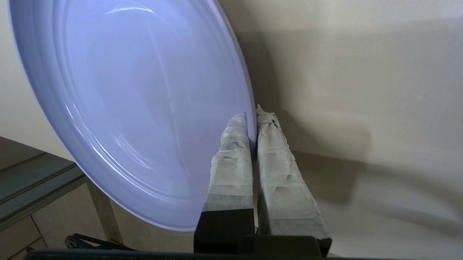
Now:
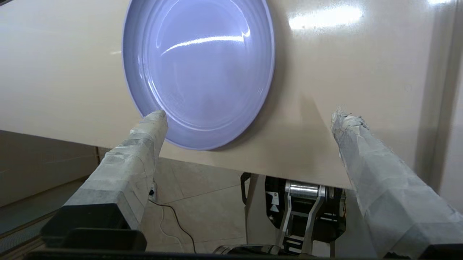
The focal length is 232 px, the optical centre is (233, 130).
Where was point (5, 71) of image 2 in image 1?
out of view
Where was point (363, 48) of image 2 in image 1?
[434, 66]
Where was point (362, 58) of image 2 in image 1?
[427, 86]
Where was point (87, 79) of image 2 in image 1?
[4, 67]
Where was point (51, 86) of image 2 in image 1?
out of view
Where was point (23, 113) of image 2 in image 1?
out of view
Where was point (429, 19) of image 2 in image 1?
out of view
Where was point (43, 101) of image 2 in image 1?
out of view
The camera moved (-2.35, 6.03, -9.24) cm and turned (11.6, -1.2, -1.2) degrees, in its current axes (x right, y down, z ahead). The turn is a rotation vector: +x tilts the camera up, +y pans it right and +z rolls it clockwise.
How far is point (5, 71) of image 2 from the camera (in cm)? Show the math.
Same point in image 1: out of view, so can't triangulate
Estimated depth ≈ 53.3 cm
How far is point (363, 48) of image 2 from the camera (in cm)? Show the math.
Same point in image 1: (434, 66)
Lens distortion: small
Without the rotation = (434, 66) rotated by (-11.6, 1.2, 1.2) degrees = (437, 118)
Disparity in x = 437 - 363 = 74 px
Pixels from centre = 437 - 233 = 204 px
Depth = (focal length × move right - pixels from centre × move ahead) / disparity = (232 × (-2.35) - 204 × (-9.24)) / 74 = (-545.2 - (-1884.96)) / 74 = 1339.76 / 74 = 18.1 cm
